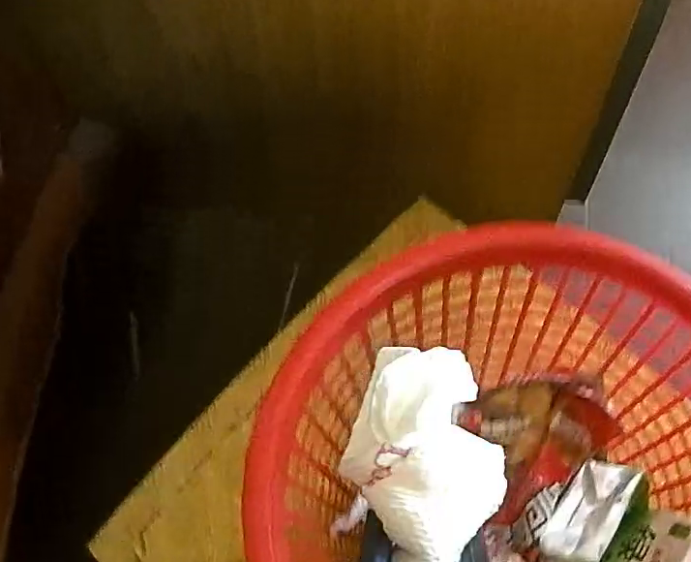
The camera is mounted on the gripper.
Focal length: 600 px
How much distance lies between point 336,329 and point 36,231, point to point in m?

0.290m

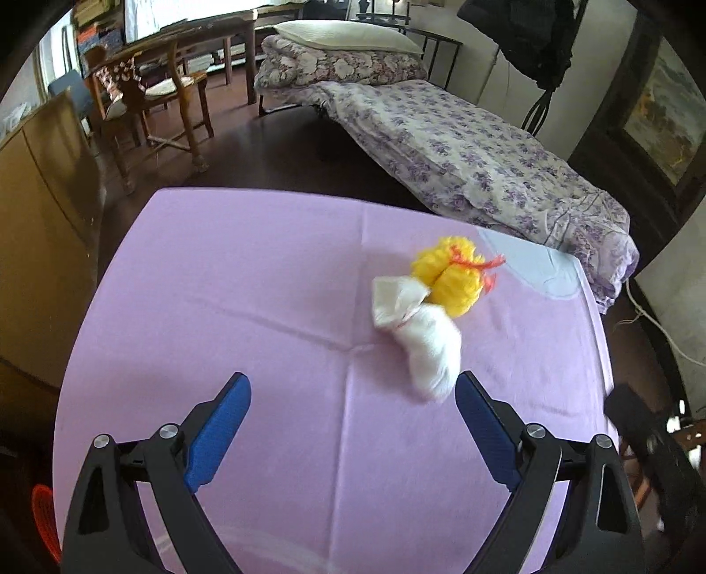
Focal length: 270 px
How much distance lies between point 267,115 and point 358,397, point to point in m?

1.750m

